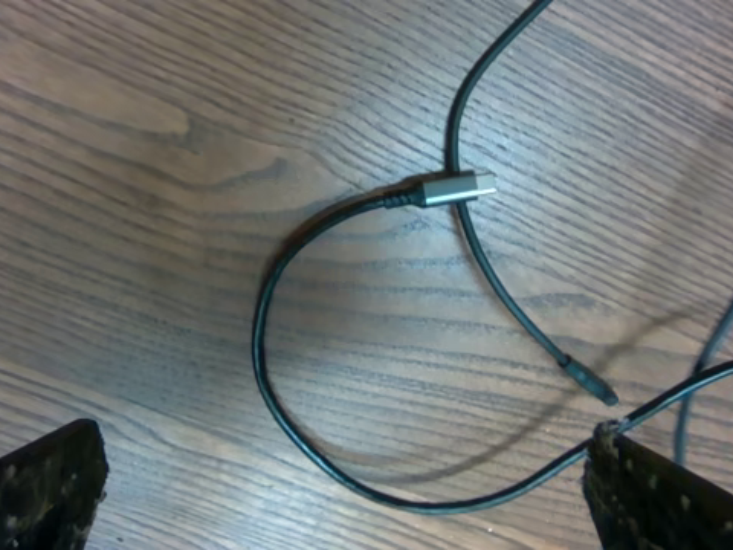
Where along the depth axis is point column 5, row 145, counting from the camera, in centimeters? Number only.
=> 18.4
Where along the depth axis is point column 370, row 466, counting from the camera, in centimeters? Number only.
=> 23.1
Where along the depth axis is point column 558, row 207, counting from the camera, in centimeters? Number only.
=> 21.2
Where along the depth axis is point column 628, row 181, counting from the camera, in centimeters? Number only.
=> 21.3
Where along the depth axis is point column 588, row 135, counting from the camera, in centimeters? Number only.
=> 20.7
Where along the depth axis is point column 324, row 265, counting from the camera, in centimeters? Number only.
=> 20.7
